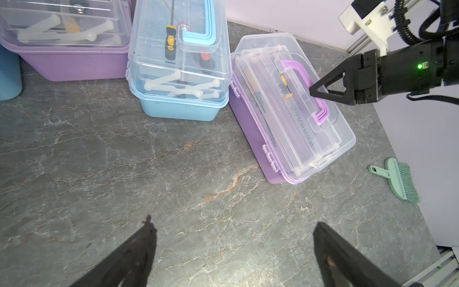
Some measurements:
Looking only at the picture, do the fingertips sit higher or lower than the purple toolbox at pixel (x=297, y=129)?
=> In the picture, the fingertips appear lower than the purple toolbox at pixel (x=297, y=129).
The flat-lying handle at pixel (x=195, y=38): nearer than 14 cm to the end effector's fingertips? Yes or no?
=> no
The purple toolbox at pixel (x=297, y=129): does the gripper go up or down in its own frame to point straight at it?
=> To aim directly at the purple toolbox at pixel (x=297, y=129), the end effector must shift, in its own frame, down.
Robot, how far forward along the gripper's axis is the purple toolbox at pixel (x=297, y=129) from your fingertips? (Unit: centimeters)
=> Still 22.2 cm.
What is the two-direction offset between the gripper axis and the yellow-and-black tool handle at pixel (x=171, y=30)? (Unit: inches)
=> Aligning the claw with the yellow-and-black tool handle at pixel (x=171, y=30) in the tool frame takes 3.7 in to the left and 4.7 in up.
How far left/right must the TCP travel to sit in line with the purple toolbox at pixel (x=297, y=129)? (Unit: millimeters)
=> Close to 128 mm to the right.
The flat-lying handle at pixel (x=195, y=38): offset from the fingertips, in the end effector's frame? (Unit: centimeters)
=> Measured from the fingertips in gripper coordinates, the flat-lying handle at pixel (x=195, y=38) lies 5.2 cm to the left, 10.8 cm up and 21.5 cm forward.
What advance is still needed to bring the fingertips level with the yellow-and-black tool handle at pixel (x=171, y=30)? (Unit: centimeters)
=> Roughly 23.7 cm.
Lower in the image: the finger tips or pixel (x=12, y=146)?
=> The finger tips are lower in the image.
